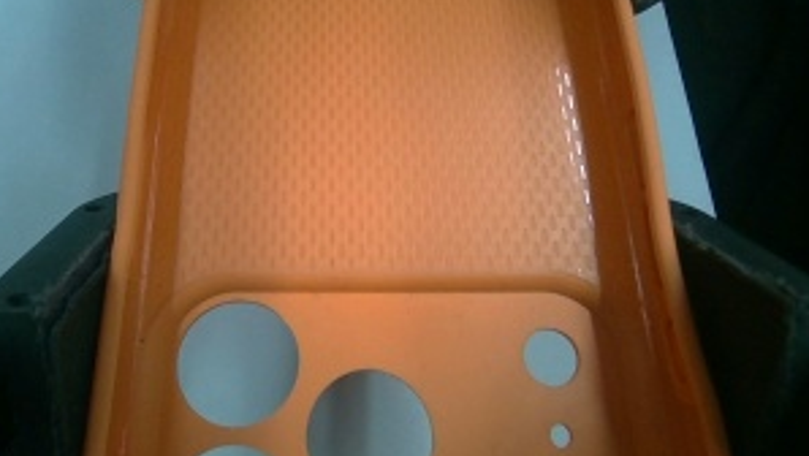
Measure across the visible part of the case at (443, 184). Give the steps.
True size ~ 7.1 cm
Endpoints: (123, 184), (661, 184)
Size in the image = 661 - 123 = 538 px
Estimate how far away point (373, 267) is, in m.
0.081
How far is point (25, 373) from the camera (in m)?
0.060
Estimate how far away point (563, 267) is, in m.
0.082
